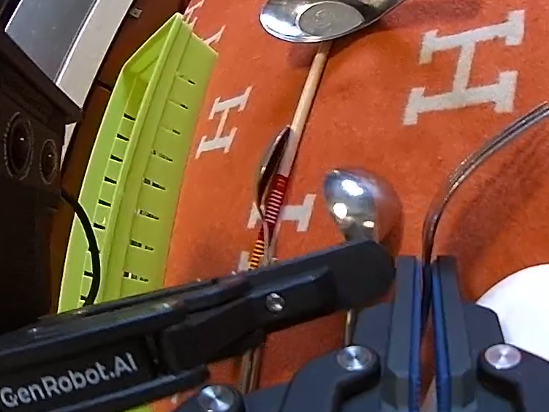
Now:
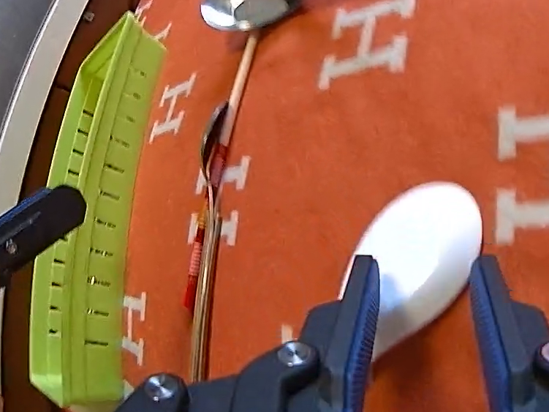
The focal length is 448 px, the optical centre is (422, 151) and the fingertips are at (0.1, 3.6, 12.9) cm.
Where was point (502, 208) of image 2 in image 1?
out of view
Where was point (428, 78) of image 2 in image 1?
[543, 127]
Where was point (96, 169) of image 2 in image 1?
[134, 182]
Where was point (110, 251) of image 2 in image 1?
[145, 277]
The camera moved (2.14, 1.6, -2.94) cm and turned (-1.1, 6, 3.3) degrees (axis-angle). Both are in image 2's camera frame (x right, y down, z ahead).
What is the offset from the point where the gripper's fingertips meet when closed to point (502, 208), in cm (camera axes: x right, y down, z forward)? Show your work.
In image 1: out of view, so can't triangulate
Depth by eye: about 13.9 cm
Right of the camera = (x - centre x) * depth / focal length = (502 - 422) * 13.9 / 448 = 2.5 cm
Down from the camera = (y - centre y) * depth / focal length = (208 - 151) * 13.9 / 448 = 1.8 cm
From the fingertips = (right, down, depth) - fingertips = (2.5, 1.8, 13.9) - (0.1, 3.6, 12.9) = (2.4, -1.8, 1.0) cm
Between the fingers? maybe
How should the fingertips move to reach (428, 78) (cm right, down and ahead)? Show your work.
In image 1: (543, 127)
Lens distortion: small
Without the rotation = (543, 127) rotated by (1.1, -6, -3.3) degrees = (492, 114)
Shift in x = 492 - 428 = 64 px
Pixels from centre = 492 - 422 = 70 px
Depth = (focal length * move right - pixels from centre * move ahead) / shift = (448 * 2.14 - 70 * (-2.94)) / 64 = (958.72 - (-205.8)) / 64 = 1164.52 / 64 = 18.2 cm
Right of the camera = (x - centre x) * depth / focal length = (428 - 422) * 18.2 / 448 = 0.2 cm
Down from the camera = (y - centre y) * depth / focal length = (78 - 151) * 18.2 / 448 = -3.0 cm
From the fingertips = (right, down, depth) - fingertips = (0.2, -3.0, 18.2) - (0.1, 3.6, 12.9) = (0.1, -6.6, 5.3) cm
Between the fingers? no
